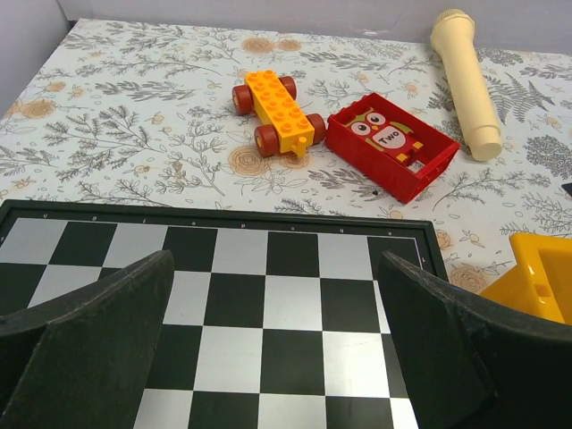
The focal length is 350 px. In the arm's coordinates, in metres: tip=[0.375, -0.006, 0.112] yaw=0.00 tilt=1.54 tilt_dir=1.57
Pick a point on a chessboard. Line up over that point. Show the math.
Chessboard: pixel (274, 340)
Going straight down, the gripper lands at: (268, 325)
Error right in the image ≈ 0.004 m
Error up in the image ≈ -0.009 m
Image right, in the arm's axes = (cos(yaw), sin(yaw)) = (cos(0.00), sin(0.00)) = (1.000, 0.000)
Image up, in the arm's axes = (-sin(yaw), cos(yaw)) = (0.000, 1.000)
Move = error right × image right + error up × image up = 0.004 × (1.000, 0.000) + (-0.009) × (0.000, 1.000) = (0.004, -0.009) m
Goal = tip + move = (0.375, -0.006) + (0.004, -0.009) = (0.379, -0.015) m
Distance to move = √(0.004² + (-0.009)²) = 0.010 m
Lined up already (within 0.02 m)? 0.010 < 0.02, so yes
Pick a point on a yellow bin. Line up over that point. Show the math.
Yellow bin: pixel (534, 288)
Going straight down, the gripper lands at: (268, 325)
Error right in the image ≈ 0.129 m
Error up in the image ≈ 0.000 m
Image right, in the arm's axes = (cos(yaw), sin(yaw)) = (cos(0.00), sin(0.00)) = (1.000, 0.000)
Image up, in the arm's axes = (-sin(yaw), cos(yaw)) = (0.000, 1.000)
Move = error right × image right + error up × image up = 0.129 × (1.000, 0.000) + 0.000 × (0.000, 1.000) = (0.129, 0.000) m
Goal = tip + move = (0.375, -0.006) + (0.129, 0.000) = (0.504, -0.006) m
Distance to move = √(0.129² + 0.000²) = 0.129 m
Lined up already (within 0.02 m)? 0.129 ≥ 0.02, so no
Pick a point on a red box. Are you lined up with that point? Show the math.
Red box: pixel (391, 147)
Going straight down, the gripper lands at: (268, 325)
Error right in the image ≈ 0.104 m
Error up in the image ≈ 0.161 m
Image right, in the arm's axes = (cos(yaw), sin(yaw)) = (cos(0.00), sin(0.00)) = (1.000, 0.000)
Image up, in the arm's axes = (-sin(yaw), cos(yaw)) = (0.000, 1.000)
Move = error right × image right + error up × image up = 0.104 × (1.000, 0.000) + 0.161 × (0.000, 1.000) = (0.104, 0.161) m
Goal = tip + move = (0.375, -0.006) + (0.104, 0.161) = (0.479, 0.155) m
Distance to move = √(0.104² + 0.161²) = 0.192 m
Lined up (within 0.02 m)? 0.192 ≥ 0.02, so no
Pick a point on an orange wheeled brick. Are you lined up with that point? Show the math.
Orange wheeled brick: pixel (266, 138)
Going straight down, the gripper lands at: (268, 325)
Error right in the image ≈ -0.006 m
Error up in the image ≈ 0.162 m
Image right, in the arm's axes = (cos(yaw), sin(yaw)) = (cos(0.00), sin(0.00)) = (1.000, 0.000)
Image up, in the arm's axes = (-sin(yaw), cos(yaw)) = (0.000, 1.000)
Move = error right × image right + error up × image up = -0.006 × (1.000, 0.000) + 0.162 × (0.000, 1.000) = (-0.006, 0.162) m
Goal = tip + move = (0.375, -0.006) + (-0.006, 0.162) = (0.369, 0.156) m
Distance to move = √((-0.006)² + 0.162²) = 0.162 m
Lined up (within 0.02 m)? 0.162 ≥ 0.02, so no
